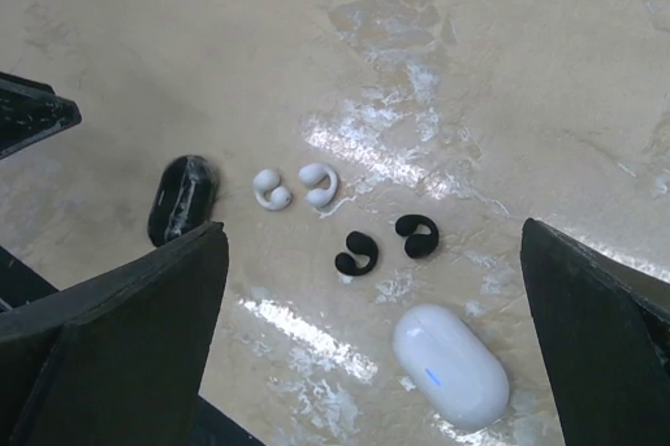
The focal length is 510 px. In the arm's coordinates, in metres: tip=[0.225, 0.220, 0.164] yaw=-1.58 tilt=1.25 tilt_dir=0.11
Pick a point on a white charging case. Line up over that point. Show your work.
White charging case: at (446, 360)
Where the gripper would land: (465, 292)
Offset right in the image ≈ -0.007 m
Offset up in the image ≈ -0.035 m
Image right, in the arm's axes = (cos(yaw), sin(yaw)) = (cos(-1.58), sin(-1.58)) = (-0.009, -1.000)
Image up, in the arm's axes = (-sin(yaw), cos(yaw)) = (1.000, -0.009)
Move = offset right × image right + offset up × image up = -0.007 × (-0.009, -1.000) + (-0.035) × (1.000, -0.009) = (-0.035, 0.007) m
Goal = tip + move = (0.225, 0.220) + (-0.035, 0.007) = (0.190, 0.227) m
Length of the move = √((-0.035)² + 0.007²) = 0.036 m
Lined up before the move (within 0.02 m)? 0.036 ≥ 0.02, so no
